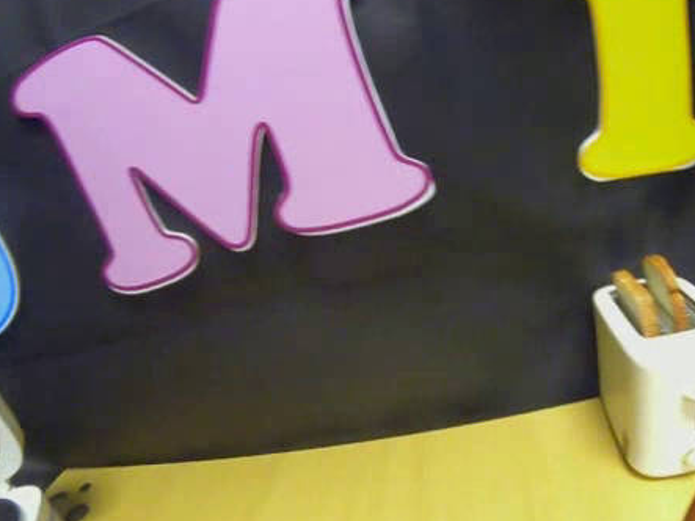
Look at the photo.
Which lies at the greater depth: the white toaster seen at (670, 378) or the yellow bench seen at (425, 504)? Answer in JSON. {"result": "yellow bench"}
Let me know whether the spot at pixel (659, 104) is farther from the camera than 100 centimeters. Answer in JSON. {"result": false}
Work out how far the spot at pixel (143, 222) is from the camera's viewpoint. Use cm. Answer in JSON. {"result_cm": 48.6}
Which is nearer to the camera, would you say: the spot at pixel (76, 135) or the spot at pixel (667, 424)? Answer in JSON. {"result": "spot at pixel (667, 424)"}
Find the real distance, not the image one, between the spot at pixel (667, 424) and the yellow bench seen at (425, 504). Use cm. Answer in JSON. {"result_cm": 28.0}
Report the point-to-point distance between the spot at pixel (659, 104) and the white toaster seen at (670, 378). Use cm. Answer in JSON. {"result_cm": 30.9}
